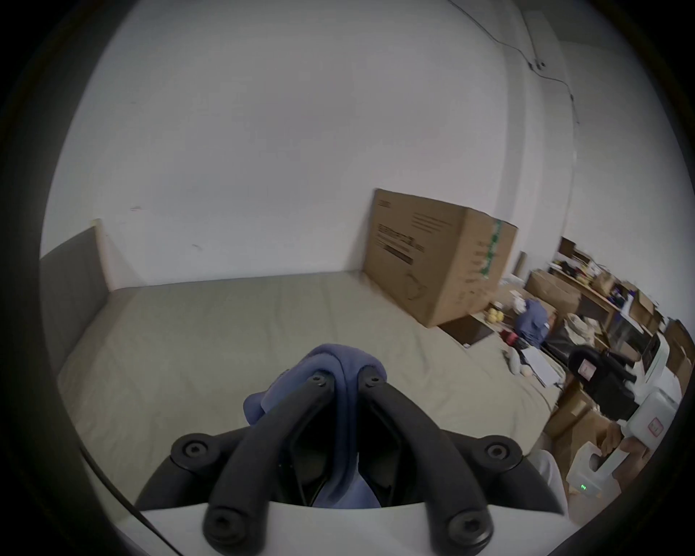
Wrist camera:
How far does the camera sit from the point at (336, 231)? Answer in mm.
The depth is 1095 mm.
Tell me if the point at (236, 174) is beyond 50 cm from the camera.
Yep.
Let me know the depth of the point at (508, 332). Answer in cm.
It's 74.9 cm away.
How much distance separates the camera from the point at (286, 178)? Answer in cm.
It's roughly 85.9 cm from the lens.
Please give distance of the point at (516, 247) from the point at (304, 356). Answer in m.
Just about 2.620 m.
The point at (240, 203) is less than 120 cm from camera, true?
Yep.
